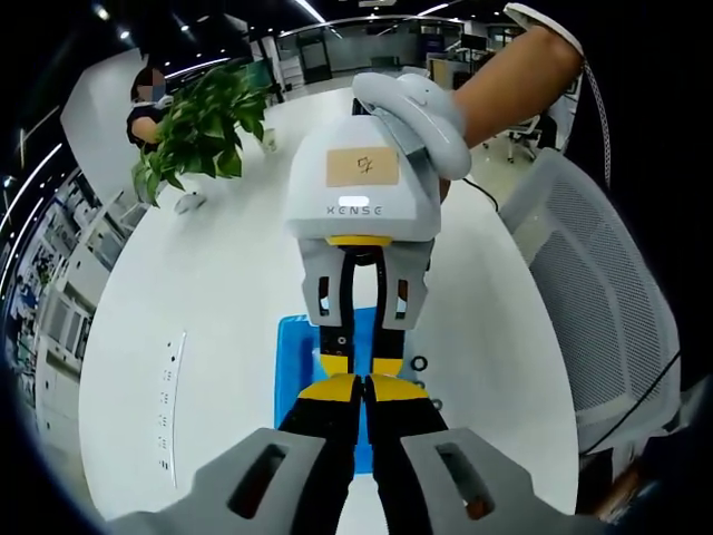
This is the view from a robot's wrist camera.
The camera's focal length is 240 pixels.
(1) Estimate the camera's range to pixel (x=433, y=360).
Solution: About 248 millimetres.
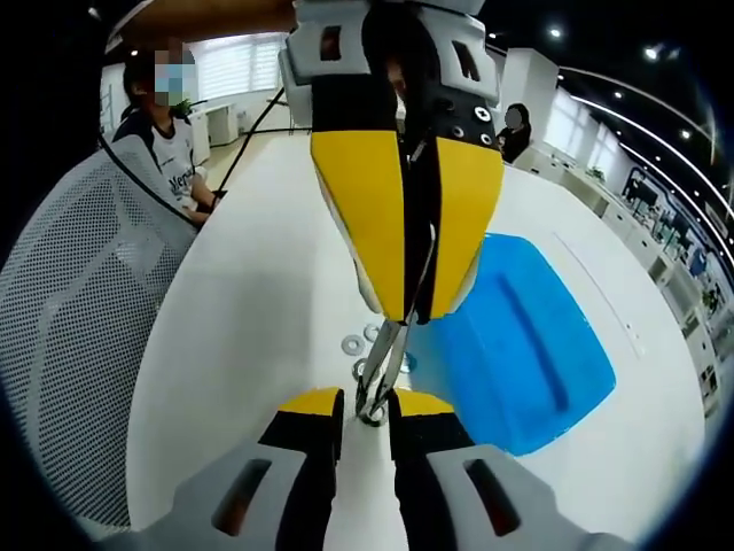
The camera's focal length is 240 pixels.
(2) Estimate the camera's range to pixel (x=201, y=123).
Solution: About 2084 millimetres.
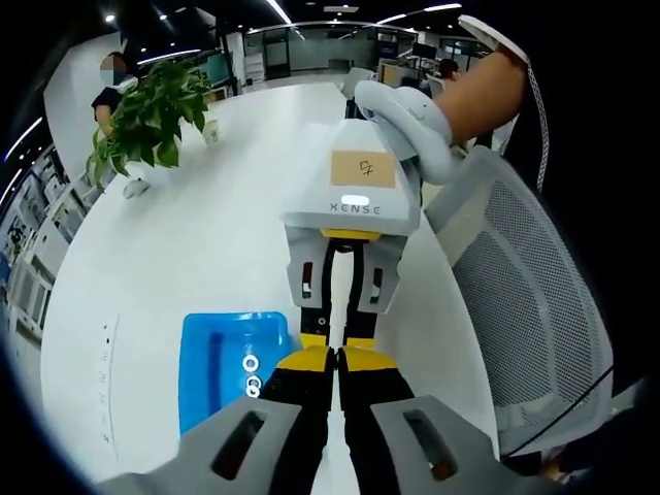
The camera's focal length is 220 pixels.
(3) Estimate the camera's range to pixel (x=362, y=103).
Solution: About 84 millimetres.
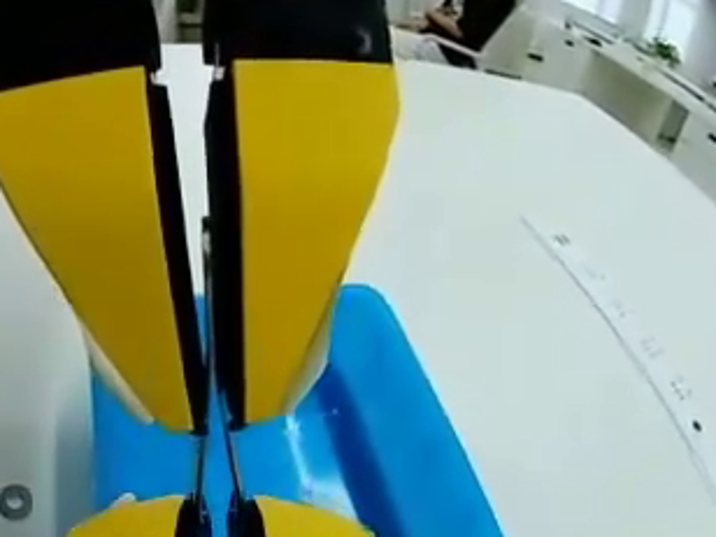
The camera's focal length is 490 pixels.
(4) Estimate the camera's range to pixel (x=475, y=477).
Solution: About 153 millimetres.
